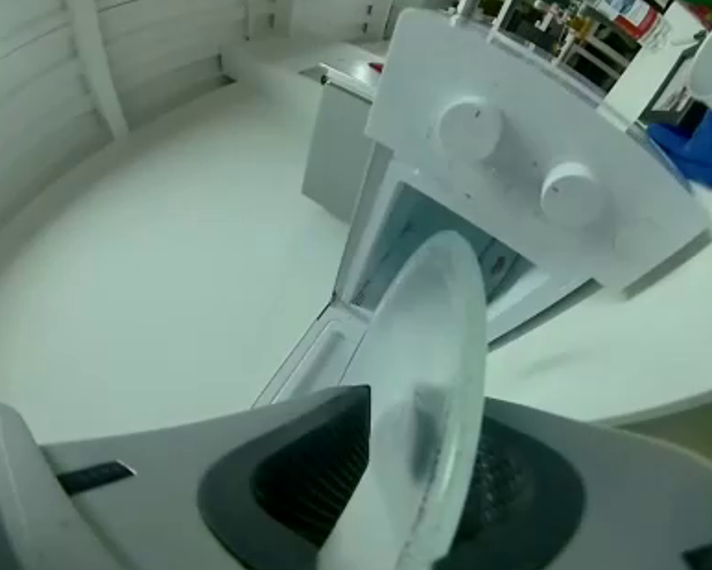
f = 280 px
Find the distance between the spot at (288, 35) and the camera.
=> ~184.1 cm
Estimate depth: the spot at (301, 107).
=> ~156.8 cm
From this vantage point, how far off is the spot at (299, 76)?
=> ~146.1 cm
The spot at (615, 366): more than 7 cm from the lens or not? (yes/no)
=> yes
